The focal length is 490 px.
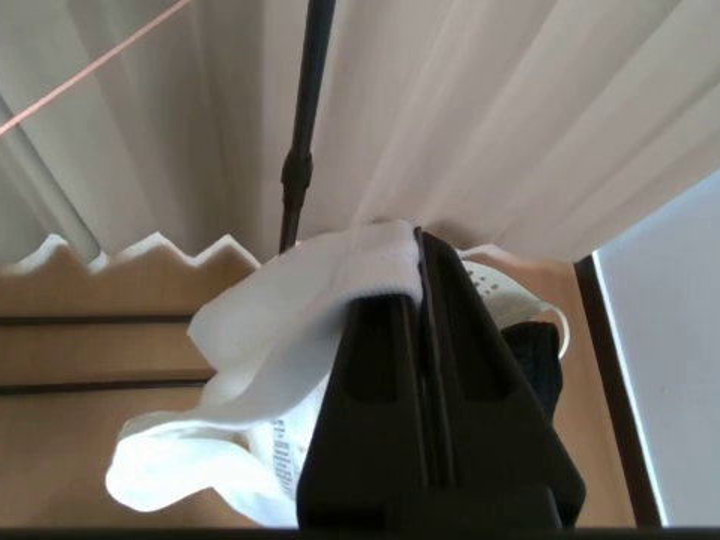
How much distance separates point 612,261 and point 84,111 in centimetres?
153.0

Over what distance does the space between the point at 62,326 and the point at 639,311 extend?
1.65 metres

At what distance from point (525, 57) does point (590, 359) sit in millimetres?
1241

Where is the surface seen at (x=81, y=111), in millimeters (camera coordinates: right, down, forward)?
(-475, -271, 831)

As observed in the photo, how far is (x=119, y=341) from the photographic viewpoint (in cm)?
130.5

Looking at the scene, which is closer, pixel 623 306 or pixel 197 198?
pixel 197 198

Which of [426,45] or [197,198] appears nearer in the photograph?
[426,45]

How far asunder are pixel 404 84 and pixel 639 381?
3.927 ft

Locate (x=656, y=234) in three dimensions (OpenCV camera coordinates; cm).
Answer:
(86.7, -10.4, 139.3)

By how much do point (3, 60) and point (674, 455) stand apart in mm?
1728

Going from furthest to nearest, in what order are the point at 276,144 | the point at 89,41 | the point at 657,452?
the point at 657,452, the point at 276,144, the point at 89,41

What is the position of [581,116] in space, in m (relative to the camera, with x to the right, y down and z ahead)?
(0.411, -0.286, 0.888)

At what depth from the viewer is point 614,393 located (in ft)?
5.14

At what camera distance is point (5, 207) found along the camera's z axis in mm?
1053

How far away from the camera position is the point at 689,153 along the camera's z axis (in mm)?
1009

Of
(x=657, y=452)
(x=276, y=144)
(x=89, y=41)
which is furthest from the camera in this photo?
(x=657, y=452)

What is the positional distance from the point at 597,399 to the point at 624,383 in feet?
0.39

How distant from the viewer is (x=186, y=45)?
0.72m

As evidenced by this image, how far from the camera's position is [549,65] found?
0.77 m

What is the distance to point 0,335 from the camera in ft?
4.10

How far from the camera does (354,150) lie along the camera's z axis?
3.233 ft

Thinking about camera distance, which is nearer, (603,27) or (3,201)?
(603,27)

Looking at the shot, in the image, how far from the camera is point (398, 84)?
2.698 feet
